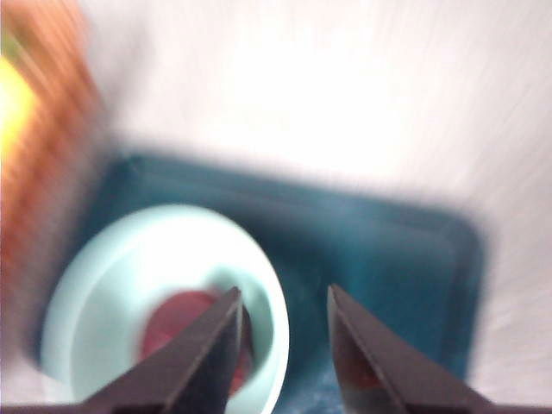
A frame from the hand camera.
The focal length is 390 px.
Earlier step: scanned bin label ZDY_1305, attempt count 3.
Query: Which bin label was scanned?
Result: The scanned bin label was ZDY_1305.
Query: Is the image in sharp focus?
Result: No, it's blurry.
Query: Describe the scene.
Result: A blurry close-up shows a pale mint, round dish with a dark red, rounded object in it, next to a dark blue-green, tray-like surface. An orange-brown object with something yellow is at the left edge, and the background is a pale surface. Two dark gripper fingers reach in from the bottom.
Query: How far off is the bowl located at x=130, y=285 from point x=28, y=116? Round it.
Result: roughly 5 in
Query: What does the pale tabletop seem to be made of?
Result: Possibly wood or laminate.
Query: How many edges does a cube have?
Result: A cube has 12 edges.
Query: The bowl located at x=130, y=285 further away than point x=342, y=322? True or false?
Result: true
